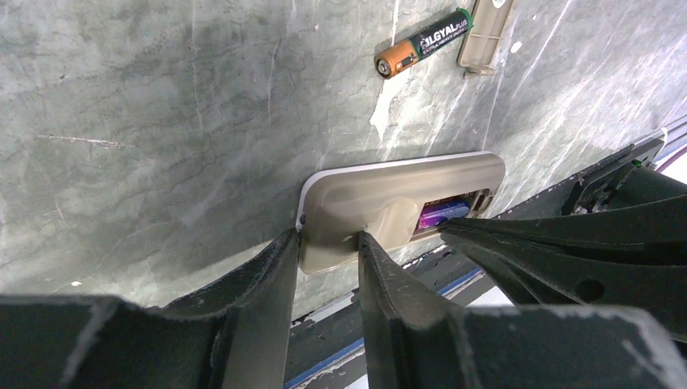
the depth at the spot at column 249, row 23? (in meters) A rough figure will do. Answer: 0.10
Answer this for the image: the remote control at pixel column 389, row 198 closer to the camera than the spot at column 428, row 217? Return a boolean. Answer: true
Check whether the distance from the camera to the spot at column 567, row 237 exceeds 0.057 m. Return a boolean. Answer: true
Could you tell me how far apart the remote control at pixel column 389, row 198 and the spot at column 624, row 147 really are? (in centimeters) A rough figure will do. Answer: 38
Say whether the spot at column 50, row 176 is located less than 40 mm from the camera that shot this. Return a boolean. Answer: false
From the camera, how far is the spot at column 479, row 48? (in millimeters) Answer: 160
